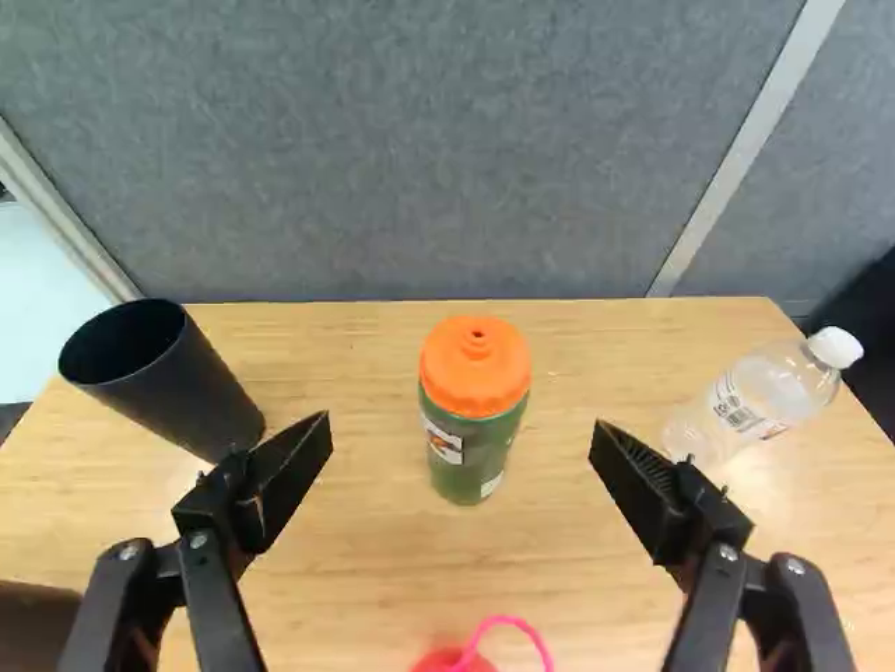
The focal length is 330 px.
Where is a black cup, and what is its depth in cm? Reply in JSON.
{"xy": [147, 388], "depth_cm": 23.8}
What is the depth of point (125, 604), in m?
0.083
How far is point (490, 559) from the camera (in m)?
0.306
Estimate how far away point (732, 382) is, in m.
0.284
